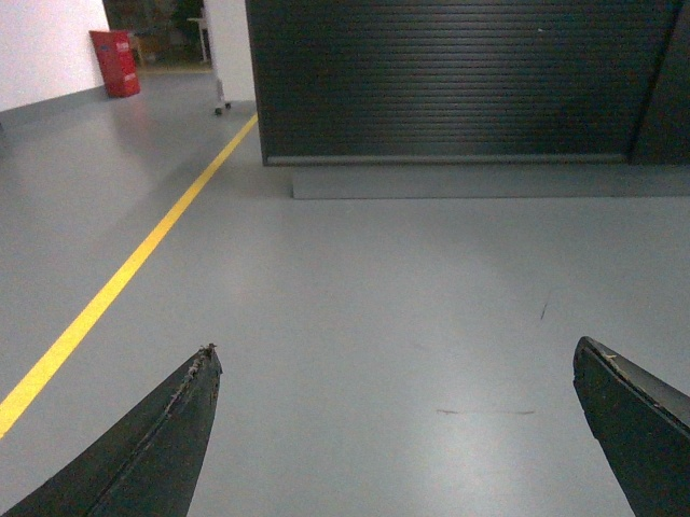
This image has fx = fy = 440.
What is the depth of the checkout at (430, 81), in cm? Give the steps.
True size ≈ 133.1 cm
Endpoints: (256, 81), (649, 81)
Size in the image = 649 - 256 = 393 px
Distance = focal length · true size / size in the image = 440 · 133.1 / 393 = 149.0 cm
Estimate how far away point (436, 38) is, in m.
1.39
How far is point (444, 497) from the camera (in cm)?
68.2
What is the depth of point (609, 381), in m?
0.09
